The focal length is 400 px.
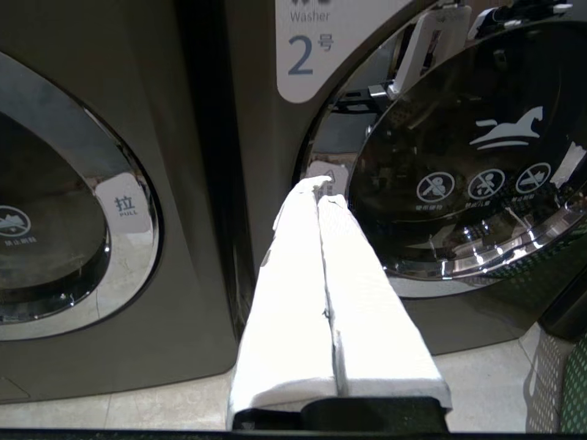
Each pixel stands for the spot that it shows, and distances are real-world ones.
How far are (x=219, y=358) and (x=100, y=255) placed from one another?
40.4cm

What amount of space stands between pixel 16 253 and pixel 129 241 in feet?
0.565

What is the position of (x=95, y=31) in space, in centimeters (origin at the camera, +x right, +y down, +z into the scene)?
(-19.1, -18.1, 37.2)

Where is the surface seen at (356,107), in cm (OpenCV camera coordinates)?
(7.3, -13.3, 47.0)

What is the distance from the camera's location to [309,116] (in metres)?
0.469

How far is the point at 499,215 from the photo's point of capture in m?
0.648

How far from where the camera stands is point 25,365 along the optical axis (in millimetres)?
770

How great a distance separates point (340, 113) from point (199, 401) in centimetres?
74.0

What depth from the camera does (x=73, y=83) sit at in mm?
405

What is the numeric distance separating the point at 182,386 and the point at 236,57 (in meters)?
0.774

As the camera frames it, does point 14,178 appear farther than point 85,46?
Yes

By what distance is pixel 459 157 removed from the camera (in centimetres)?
55.2

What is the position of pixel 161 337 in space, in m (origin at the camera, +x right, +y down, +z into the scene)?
(-0.263, 0.234, 0.769)

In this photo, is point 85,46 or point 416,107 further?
point 416,107

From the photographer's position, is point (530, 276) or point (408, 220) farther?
point (530, 276)

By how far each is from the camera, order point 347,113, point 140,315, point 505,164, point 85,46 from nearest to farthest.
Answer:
point 85,46 → point 347,113 → point 505,164 → point 140,315

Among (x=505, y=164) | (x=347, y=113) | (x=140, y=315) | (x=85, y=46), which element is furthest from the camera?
(x=140, y=315)

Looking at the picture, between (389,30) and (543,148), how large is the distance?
0.311m

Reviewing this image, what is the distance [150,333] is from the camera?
75.6 centimetres

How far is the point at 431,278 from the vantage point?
2.342 ft

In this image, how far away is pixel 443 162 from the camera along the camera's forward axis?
1.821 feet

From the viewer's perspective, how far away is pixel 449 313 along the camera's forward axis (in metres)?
0.823

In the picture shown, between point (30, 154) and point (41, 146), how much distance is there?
20 millimetres
